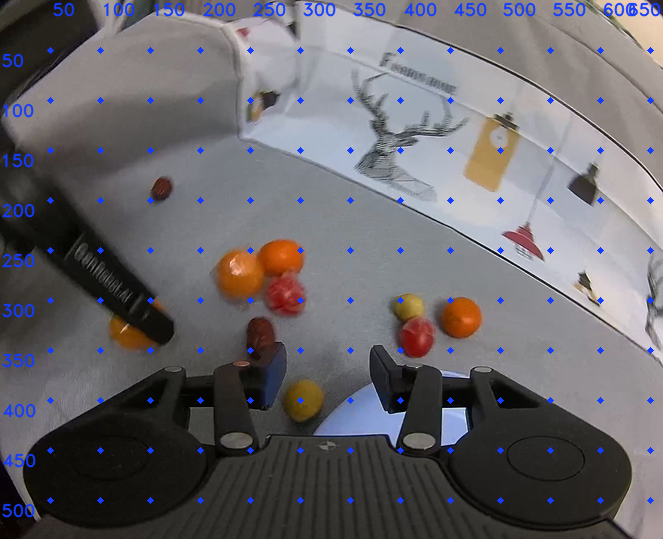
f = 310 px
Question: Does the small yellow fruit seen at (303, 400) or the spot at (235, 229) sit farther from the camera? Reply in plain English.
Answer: Looks like the spot at (235, 229).

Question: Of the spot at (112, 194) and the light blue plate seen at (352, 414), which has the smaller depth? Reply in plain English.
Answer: The light blue plate seen at (352, 414), I think.

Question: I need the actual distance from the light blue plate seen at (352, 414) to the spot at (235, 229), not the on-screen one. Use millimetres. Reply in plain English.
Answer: Roughly 207 millimeters.

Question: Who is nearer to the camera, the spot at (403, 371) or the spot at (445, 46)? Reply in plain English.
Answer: Pretty sure it's the spot at (403, 371).

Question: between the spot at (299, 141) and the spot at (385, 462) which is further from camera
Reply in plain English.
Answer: The farther one is the spot at (299, 141).

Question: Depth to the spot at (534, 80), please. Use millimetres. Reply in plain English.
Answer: The camera is 327 millimeters from the spot at (534, 80).

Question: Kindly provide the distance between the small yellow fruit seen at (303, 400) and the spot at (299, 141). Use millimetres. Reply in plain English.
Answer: The distance is about 387 millimeters.

